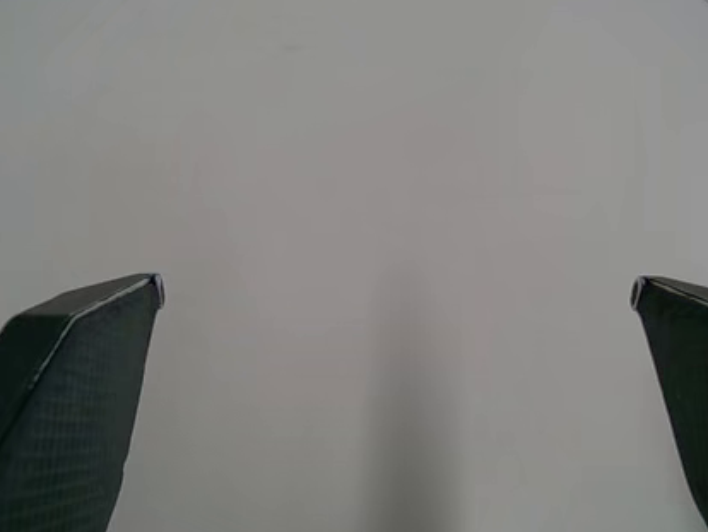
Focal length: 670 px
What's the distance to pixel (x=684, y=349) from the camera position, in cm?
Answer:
8.7
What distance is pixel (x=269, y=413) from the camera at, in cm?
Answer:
14.6
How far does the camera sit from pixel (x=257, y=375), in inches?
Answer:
6.0
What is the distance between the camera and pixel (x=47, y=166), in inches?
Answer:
7.2
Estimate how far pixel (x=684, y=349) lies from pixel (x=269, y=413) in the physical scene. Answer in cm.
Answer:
8.7
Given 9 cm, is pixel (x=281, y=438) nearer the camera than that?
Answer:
No
